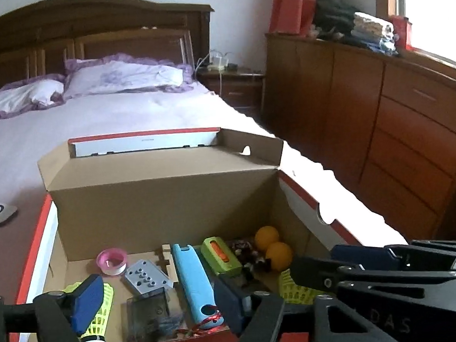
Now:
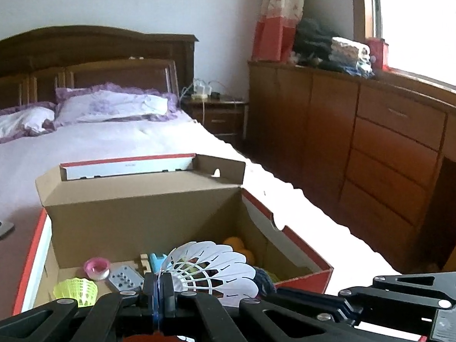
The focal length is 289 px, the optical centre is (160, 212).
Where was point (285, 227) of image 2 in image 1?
[335, 221]
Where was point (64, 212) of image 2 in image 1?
[71, 197]
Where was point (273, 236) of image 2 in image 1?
[317, 229]
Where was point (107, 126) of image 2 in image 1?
[120, 97]
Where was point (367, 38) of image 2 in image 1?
[390, 15]
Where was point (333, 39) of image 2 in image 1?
[356, 14]
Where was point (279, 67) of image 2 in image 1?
[299, 40]
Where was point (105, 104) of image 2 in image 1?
[117, 75]
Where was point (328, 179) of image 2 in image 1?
[350, 158]
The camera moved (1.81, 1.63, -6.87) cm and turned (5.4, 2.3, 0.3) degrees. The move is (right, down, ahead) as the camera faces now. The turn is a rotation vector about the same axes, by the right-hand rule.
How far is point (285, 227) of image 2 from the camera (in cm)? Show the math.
Match in image 1: (335, 221)
Lens distortion: too large to triangulate
Depth ~ 35.5 cm
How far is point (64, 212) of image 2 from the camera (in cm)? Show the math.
Match in image 1: (71, 197)
Lens distortion: small
Corrected for the turn = (71, 197) rotated by (-5.4, -2.3, -0.3) degrees = (58, 225)
Parallax in y = 225 - 212 = 13 px
Pixels from centre = 225 - 212 = 13 px
Depth = (focal length * move down - pixels from centre * move ahead) / parallax = (289 * 1.63 - 13 * (-6.87)) / 13 = (471.07 - (-89.31)) / 13 = 560.38 / 13 = 43.1 cm
